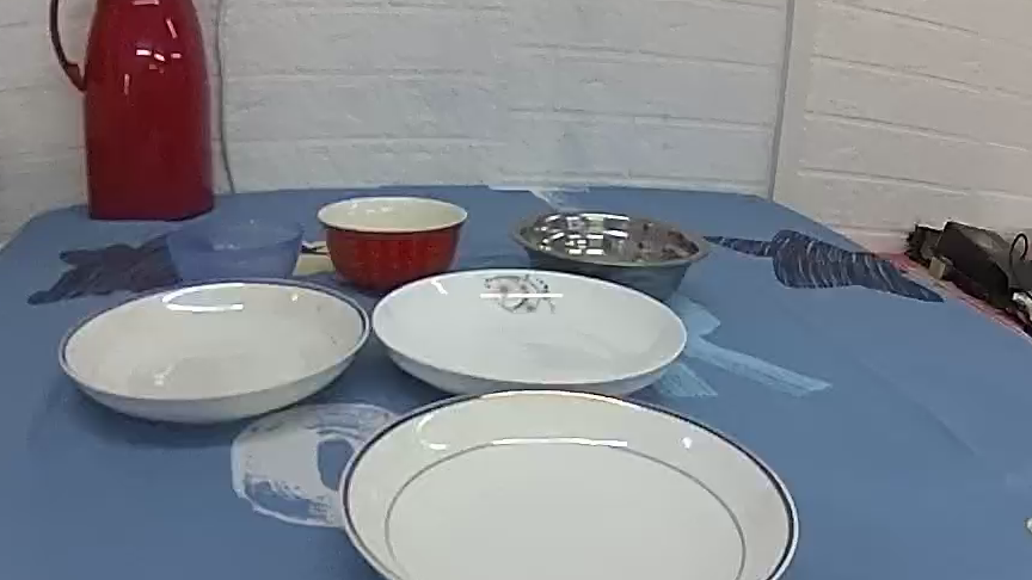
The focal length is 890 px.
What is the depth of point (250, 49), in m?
0.889
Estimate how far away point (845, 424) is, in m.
0.490
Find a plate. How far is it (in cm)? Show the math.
Pixel: (569, 518)
Edges: (342, 522), (798, 522)
Size in pixels = 798 - 342 = 456 px
True size ≈ 17.7 cm
Depth = focal length × true size / size in pixels = 890 × 17.7 / 456 = 34.5 cm
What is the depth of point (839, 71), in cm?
104.5
